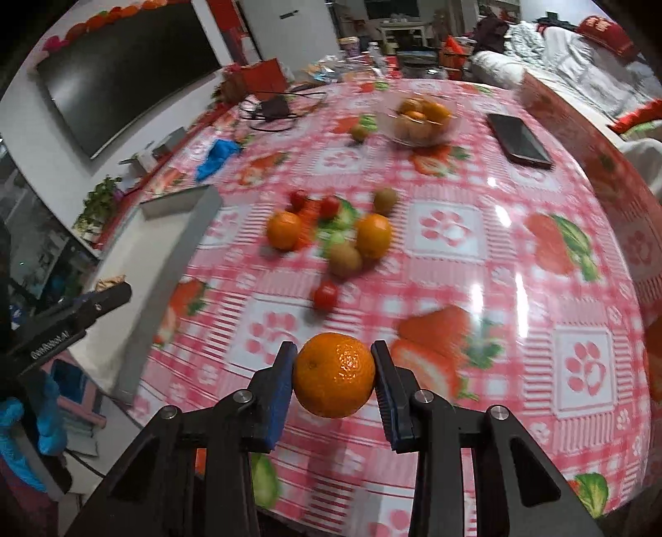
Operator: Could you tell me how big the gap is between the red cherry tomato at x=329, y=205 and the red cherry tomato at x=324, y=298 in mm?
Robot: 81
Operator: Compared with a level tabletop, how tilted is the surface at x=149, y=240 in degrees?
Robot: 1
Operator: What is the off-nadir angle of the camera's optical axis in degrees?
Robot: 38
